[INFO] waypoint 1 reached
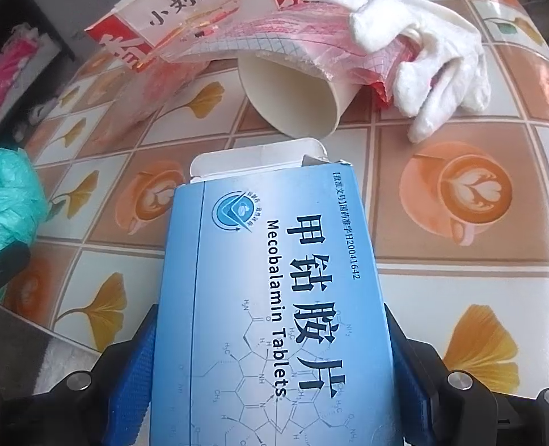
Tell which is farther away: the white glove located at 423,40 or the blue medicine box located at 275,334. the white glove
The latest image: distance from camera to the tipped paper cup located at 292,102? 20.5 centimeters
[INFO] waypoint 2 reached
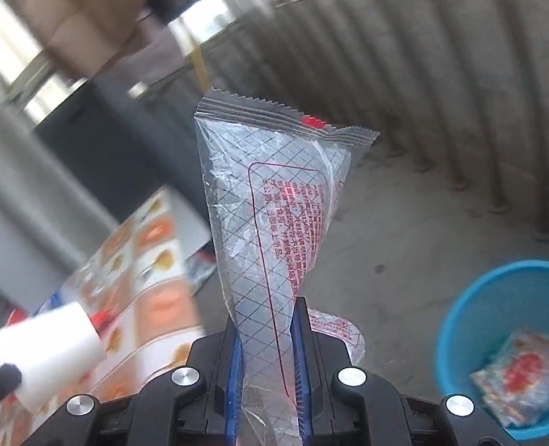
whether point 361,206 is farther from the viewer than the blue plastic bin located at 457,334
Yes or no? yes
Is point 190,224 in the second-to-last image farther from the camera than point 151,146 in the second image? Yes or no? no
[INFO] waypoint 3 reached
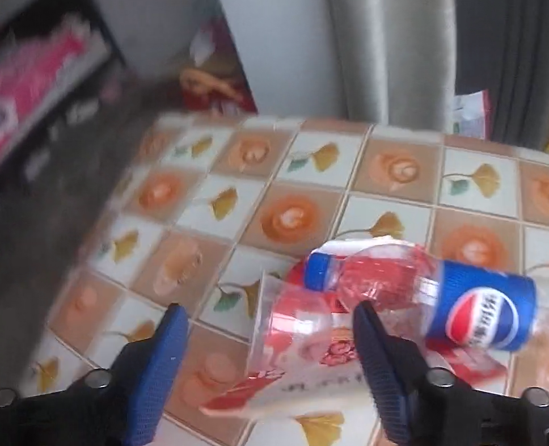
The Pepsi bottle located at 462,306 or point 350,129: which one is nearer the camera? the Pepsi bottle located at 462,306
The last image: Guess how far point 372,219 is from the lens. 34.1 centimeters
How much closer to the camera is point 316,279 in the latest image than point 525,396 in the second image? 11.5 centimeters
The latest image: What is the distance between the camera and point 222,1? 74.1 centimeters
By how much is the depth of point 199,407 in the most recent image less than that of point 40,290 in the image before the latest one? 76.0 centimeters
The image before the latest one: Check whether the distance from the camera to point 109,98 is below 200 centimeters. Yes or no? yes
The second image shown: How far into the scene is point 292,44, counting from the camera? 120.8 centimeters
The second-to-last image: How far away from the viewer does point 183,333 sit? 32.6 centimeters
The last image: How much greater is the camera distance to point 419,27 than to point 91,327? 25.3 centimeters
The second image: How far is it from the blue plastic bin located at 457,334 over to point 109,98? 104.0 centimeters
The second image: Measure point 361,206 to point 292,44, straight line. 68.9 centimeters
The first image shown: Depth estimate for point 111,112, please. 34.9 centimeters
